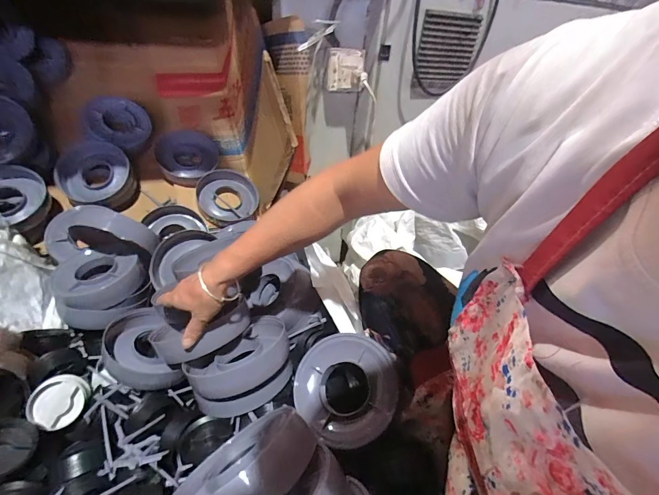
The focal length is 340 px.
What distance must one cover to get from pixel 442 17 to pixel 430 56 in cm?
7.3

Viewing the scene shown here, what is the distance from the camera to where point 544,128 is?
0.204 meters

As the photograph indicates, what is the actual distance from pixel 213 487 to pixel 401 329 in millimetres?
283

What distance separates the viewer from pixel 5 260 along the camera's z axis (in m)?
0.611

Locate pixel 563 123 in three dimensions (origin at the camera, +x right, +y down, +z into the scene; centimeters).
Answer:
(13.6, -7.2, 19.5)

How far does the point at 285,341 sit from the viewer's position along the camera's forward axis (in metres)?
0.508

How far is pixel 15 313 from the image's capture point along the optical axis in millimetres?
597

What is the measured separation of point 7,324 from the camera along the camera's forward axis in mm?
577

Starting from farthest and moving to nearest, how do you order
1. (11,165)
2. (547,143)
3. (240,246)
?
(11,165)
(240,246)
(547,143)

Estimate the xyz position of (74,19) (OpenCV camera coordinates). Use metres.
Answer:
(-0.660, -0.590, 0.870)

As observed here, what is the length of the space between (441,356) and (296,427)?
21.3 cm

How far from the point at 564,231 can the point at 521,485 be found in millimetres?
147

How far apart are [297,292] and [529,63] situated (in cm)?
51.2

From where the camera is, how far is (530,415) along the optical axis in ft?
0.573

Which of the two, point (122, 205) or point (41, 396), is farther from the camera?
point (122, 205)

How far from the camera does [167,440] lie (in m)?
0.475

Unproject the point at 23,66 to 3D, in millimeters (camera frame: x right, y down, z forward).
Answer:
(-724, -428, 795)

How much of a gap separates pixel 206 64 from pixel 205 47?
51 millimetres

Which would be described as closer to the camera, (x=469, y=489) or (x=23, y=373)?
(x=469, y=489)

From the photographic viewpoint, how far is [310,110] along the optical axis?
2.681 ft

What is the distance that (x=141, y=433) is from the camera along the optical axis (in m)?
0.480

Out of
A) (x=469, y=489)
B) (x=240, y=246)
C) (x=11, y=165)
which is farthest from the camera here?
(x=11, y=165)

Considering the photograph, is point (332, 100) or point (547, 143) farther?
point (332, 100)
